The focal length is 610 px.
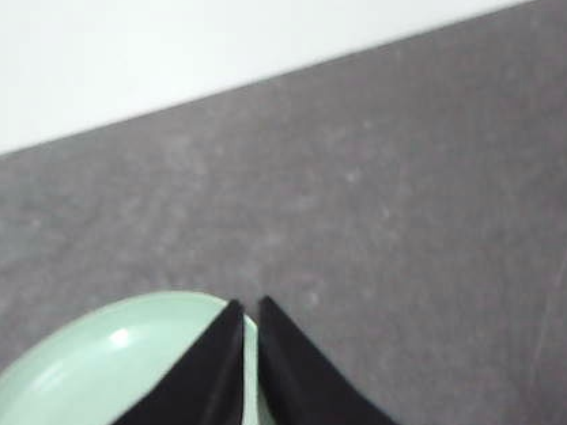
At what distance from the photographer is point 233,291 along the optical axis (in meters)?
0.431

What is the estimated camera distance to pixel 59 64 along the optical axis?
75.6cm

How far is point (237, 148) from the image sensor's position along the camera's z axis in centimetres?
61.7

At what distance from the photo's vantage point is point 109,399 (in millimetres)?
379

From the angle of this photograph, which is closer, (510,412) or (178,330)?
(510,412)

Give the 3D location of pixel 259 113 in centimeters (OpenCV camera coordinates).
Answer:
(-2.7, -11.1, 67.6)

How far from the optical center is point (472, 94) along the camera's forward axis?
0.552m

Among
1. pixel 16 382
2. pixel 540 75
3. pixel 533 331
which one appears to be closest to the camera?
pixel 533 331

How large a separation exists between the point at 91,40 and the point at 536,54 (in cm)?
50.1

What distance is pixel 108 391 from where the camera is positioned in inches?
15.16

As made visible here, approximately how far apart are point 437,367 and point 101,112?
0.605 meters

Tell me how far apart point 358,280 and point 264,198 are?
0.146 metres

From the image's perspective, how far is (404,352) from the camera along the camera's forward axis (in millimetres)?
340

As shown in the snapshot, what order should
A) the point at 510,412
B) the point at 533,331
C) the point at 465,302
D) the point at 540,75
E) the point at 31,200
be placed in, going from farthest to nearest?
the point at 31,200
the point at 540,75
the point at 465,302
the point at 533,331
the point at 510,412

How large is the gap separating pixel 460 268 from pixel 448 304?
31 mm

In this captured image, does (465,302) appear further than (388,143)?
No

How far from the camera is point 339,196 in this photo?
1.593 ft

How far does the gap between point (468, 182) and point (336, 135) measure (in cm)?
15.8

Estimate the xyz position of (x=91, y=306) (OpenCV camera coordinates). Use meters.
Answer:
(-0.148, 0.072, 0.471)

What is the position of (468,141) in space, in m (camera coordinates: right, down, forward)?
(0.145, -0.056, 0.490)

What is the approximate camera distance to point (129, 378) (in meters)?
0.389

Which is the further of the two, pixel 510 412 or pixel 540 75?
pixel 540 75

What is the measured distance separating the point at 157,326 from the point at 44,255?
0.651 ft
